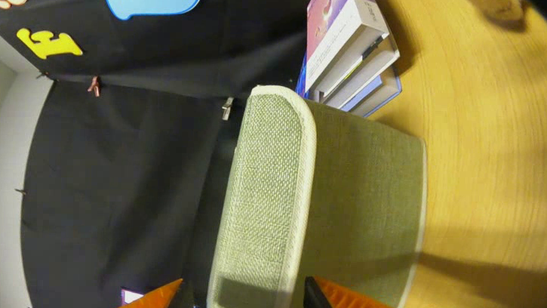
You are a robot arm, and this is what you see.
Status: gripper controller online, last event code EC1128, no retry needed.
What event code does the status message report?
EC1128
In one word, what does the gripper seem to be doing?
Grasping
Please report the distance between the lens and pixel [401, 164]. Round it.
19 cm
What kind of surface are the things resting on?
A light wooden tabletop
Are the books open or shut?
The books are shut.
